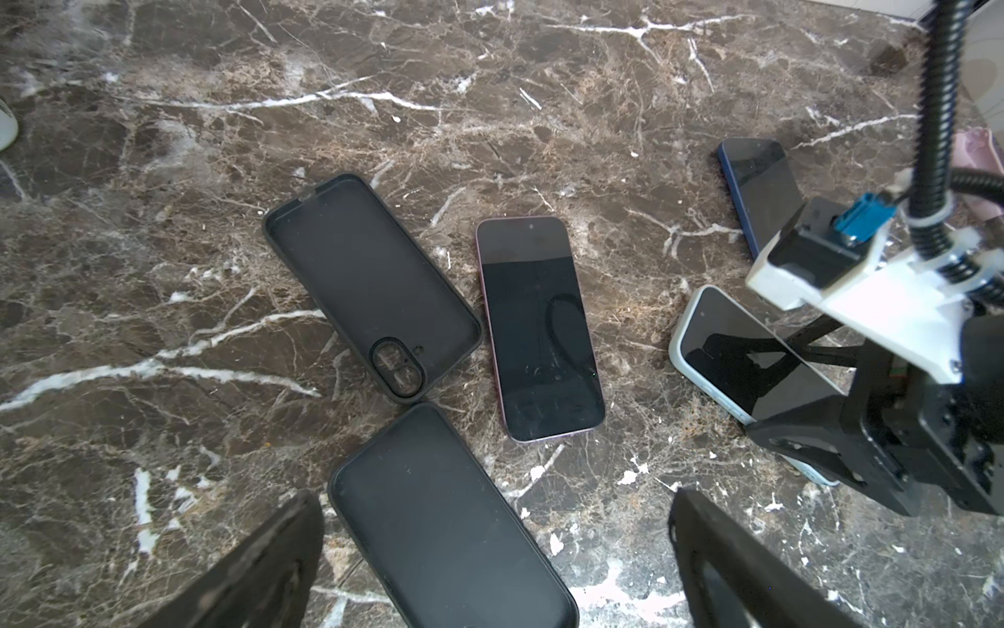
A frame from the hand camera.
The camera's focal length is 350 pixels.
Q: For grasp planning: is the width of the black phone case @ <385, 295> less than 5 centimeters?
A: No.
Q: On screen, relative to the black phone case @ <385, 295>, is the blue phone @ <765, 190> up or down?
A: up
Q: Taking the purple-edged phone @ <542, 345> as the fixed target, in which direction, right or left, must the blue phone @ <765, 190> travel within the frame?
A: left
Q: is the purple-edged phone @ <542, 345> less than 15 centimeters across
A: Yes.
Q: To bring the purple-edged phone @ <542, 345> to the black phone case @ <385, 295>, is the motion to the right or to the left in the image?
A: left
